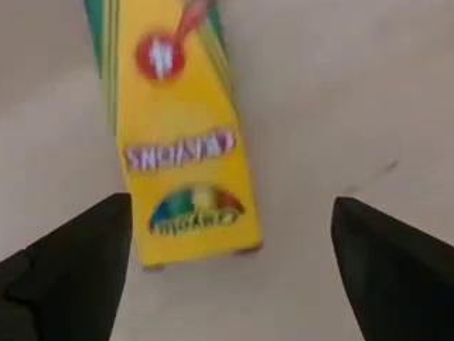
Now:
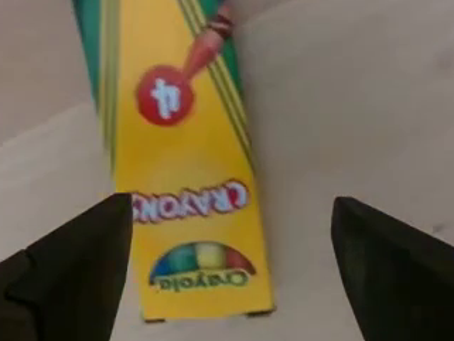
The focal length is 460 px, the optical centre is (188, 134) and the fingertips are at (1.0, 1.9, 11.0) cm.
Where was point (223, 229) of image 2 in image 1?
[214, 171]
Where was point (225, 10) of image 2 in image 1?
out of view
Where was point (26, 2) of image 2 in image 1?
out of view
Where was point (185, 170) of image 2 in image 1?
[179, 121]
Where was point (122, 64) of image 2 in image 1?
[122, 29]
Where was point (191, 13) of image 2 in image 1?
out of view
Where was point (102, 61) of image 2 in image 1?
[105, 27]
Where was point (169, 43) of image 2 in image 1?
[162, 9]
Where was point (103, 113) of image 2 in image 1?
[106, 72]
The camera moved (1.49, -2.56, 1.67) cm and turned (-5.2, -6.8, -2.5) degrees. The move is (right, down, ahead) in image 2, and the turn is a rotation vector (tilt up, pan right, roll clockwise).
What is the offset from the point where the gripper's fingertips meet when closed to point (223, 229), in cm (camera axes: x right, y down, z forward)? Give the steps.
Match in image 1: (214, 171)
Lens distortion: small
Corrected for the turn = (214, 171) rotated by (5.2, 6.8, 2.5) degrees = (268, 132)
Parallax in y = 132 - 229 = -97 px
Pixels from centre = 132 - 134 = -2 px
Depth = (focal length * move down - pixels from centre * move ahead) / parallax = (460 * (-2.56) - (-2) * 1.67) / (-97) = (-1177.6 - (-3.34)) / (-97) = -1174.26 / (-97) = 12.1 cm
Right of the camera = (x - centre x) * depth / focal length = (223 - 188) * 12.1 / 460 = 0.9 cm
Down from the camera = (y - centre y) * depth / focal length = (229 - 134) * 12.1 / 460 = 2.5 cm
Offset = (right, down, depth) - fingertips = (0.9, 2.5, 12.1) - (1.0, 1.9, 11.0) = (-0.1, 0.6, 1.1) cm
Between the fingers? maybe
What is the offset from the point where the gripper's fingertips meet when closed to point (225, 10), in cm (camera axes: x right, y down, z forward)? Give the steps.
Match in image 1: out of view, so can't triangulate
Estimated depth ≈ 11.0 cm
Right of the camera = (x - centre x) * depth / focal length = (225 - 188) * 11.0 / 460 = 0.9 cm
Down from the camera = (y - centre y) * depth / focal length = (10 - 134) * 11.0 / 460 = -3.0 cm
Offset = (right, down, depth) - fingertips = (0.9, -3.0, 11.0) - (1.0, 1.9, 11.0) = (-0.1, -4.9, 0.0) cm
Between the fingers? no
